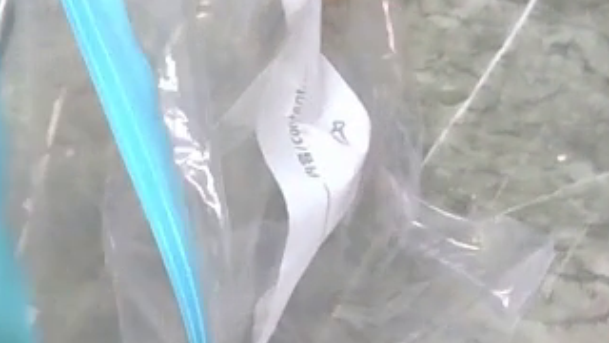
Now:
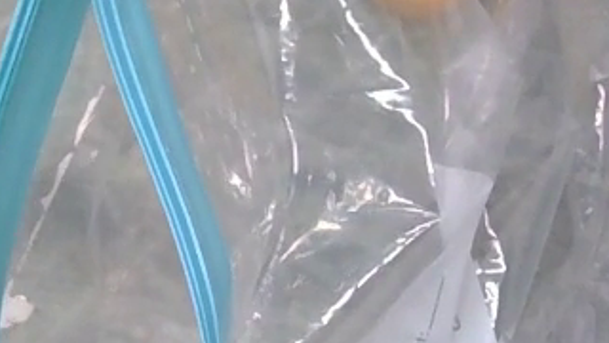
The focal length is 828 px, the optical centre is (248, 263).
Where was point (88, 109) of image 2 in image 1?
[55, 111]
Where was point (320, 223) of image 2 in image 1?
hidden
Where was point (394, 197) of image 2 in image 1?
hidden
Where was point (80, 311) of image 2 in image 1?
[86, 305]
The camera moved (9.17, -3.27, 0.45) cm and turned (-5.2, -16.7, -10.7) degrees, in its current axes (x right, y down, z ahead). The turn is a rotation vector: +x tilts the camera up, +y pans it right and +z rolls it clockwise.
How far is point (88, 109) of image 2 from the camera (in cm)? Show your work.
In image 1: (55, 111)
Lens distortion: small
Corrected for the turn = (55, 111) rotated by (5.2, 16.7, 10.7) degrees = (336, 25)
Shift in x = 336 - 88 = 248 px
Pixels from centre = 336 - 248 = 88 px
Depth = (focal length * move right - pixels from centre * move ahead) / shift = (828 * 9.17 - 88 * 0.45) / 248 = (7592.76 - 39.6) / 248 = 7553.16 / 248 = 30.5 cm
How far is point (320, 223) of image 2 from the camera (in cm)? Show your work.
In image 1: hidden, so can't triangulate
Depth: about 29.9 cm
